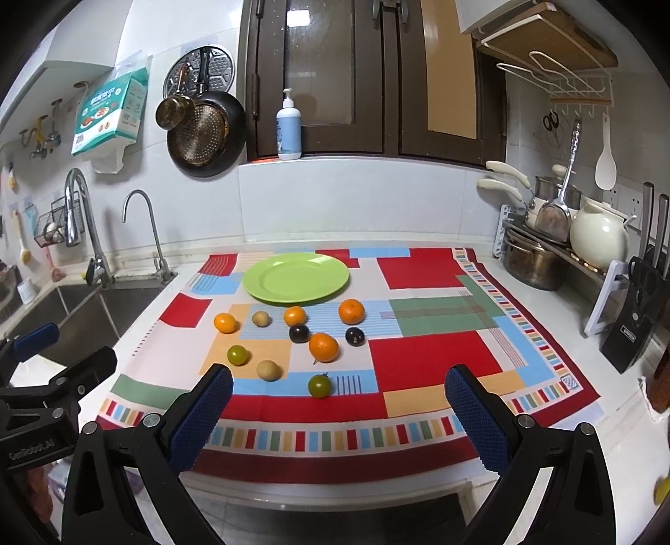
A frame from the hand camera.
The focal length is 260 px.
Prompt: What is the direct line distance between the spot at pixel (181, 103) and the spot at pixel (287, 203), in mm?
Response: About 375 millimeters

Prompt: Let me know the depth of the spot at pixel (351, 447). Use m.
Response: About 0.225 meters

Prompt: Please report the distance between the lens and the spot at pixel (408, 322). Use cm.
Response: About 41.4 centimeters

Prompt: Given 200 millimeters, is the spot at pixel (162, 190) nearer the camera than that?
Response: No

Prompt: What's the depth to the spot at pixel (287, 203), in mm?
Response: About 605 millimeters

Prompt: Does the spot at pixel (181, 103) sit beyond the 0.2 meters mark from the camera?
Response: Yes

